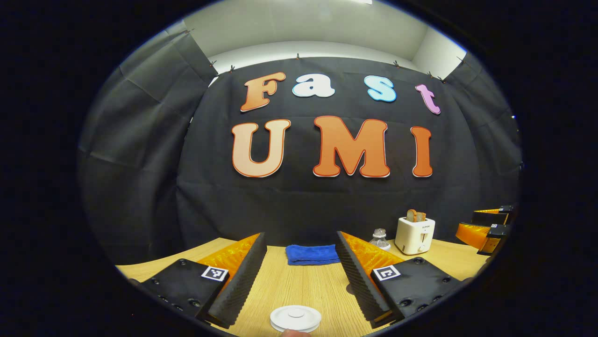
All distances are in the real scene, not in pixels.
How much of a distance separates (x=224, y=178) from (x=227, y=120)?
1.257ft

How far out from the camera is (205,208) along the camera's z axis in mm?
676

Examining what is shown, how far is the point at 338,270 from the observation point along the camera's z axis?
422 mm

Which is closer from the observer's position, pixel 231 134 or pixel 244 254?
pixel 244 254

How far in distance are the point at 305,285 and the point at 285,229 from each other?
365 mm

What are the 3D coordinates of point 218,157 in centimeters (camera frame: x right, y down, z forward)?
(-43.7, -9.4, 72.3)

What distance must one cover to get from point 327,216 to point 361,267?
2.008ft

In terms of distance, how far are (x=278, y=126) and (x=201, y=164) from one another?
1.576 ft

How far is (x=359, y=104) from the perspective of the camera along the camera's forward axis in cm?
69.4

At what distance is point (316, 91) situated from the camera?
734 millimetres

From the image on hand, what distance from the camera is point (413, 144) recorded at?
0.612 meters

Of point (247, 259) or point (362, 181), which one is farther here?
point (362, 181)

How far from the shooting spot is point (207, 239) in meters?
0.656

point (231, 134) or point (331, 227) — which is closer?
point (331, 227)

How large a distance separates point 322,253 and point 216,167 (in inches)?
27.74

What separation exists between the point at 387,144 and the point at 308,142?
40.0 cm

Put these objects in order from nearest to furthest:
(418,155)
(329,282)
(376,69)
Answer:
(329,282)
(418,155)
(376,69)

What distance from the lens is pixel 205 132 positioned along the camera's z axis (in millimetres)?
710

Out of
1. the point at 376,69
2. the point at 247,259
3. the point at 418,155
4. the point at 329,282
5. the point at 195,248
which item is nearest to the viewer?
the point at 247,259

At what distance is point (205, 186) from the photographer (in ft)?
2.256

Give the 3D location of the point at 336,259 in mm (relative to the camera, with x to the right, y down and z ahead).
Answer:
(148, 399, 500)

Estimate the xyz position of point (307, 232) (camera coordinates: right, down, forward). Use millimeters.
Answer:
(39, 330, 665)

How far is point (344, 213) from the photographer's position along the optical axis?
2.130ft
